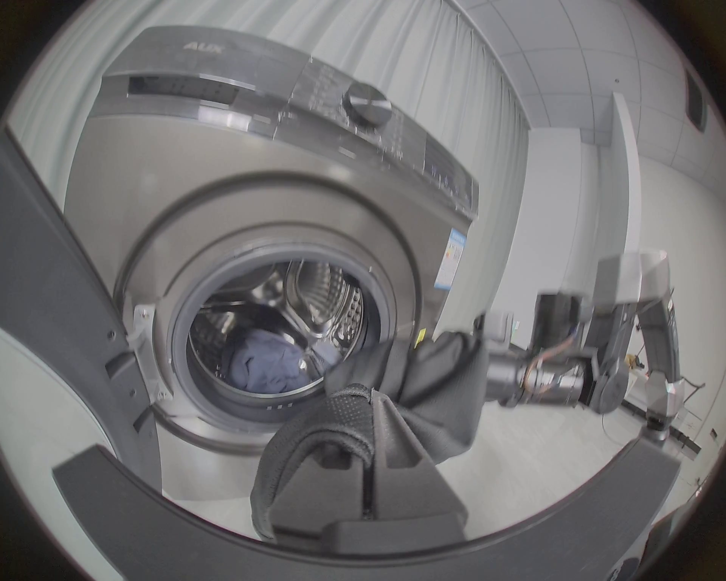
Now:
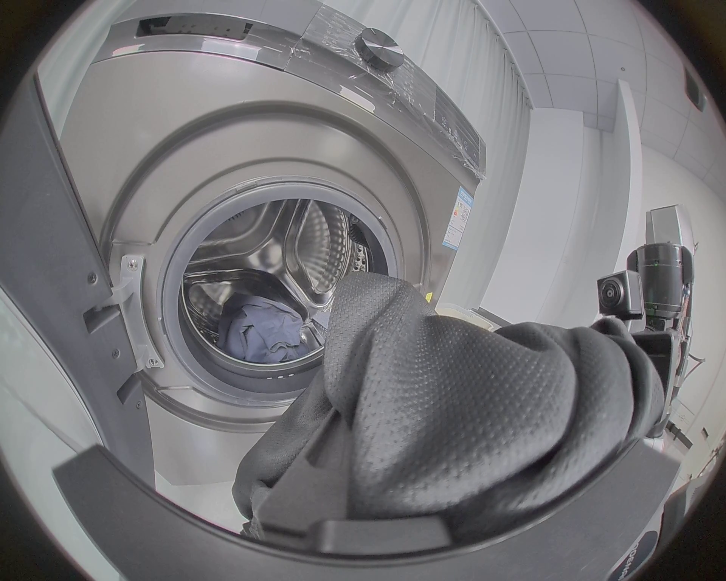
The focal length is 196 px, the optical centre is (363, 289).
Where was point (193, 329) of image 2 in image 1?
[199, 363]
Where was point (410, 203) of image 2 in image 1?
[400, 252]
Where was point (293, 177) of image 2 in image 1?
[289, 240]
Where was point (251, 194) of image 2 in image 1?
[252, 258]
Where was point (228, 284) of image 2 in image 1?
[231, 314]
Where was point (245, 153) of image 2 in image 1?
[246, 219]
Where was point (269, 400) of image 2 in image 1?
[269, 428]
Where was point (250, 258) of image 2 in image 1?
[253, 291]
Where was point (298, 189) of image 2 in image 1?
[294, 251]
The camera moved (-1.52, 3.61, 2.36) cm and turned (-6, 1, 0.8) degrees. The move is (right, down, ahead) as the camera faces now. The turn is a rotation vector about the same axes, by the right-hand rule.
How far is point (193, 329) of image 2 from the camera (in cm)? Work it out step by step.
In image 1: (199, 363)
Lens distortion: too large to triangulate
Depth ≈ 21.8 cm
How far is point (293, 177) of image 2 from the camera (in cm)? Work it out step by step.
In image 1: (289, 240)
Lens distortion: too large to triangulate
Depth ≈ 16.6 cm
